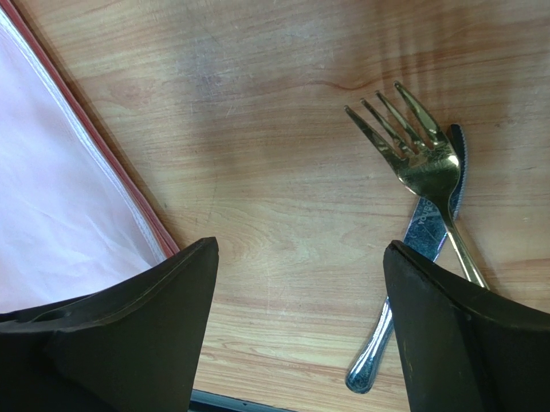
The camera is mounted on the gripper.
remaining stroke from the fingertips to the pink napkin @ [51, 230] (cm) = 7.2
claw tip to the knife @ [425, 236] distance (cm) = 5.6
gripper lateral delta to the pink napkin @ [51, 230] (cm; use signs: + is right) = -18.0
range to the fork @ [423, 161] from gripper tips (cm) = 5.9
